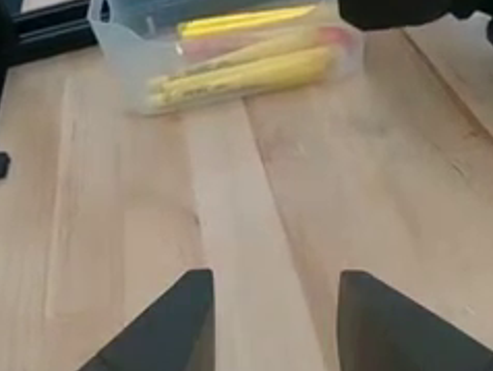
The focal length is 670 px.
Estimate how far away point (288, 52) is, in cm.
49.1
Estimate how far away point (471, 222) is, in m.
0.354
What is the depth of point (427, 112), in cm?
43.6
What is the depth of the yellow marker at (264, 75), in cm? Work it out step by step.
Real span: about 13.6 cm
Opposite edges: (150, 102), (332, 60)
Apparent span = sqrt((332 - 150)^2 + (102 - 60)^2) = 187 px
Depth = focal length * real span / apparent span = 670 * 13.6 / 187 = 48.7 cm
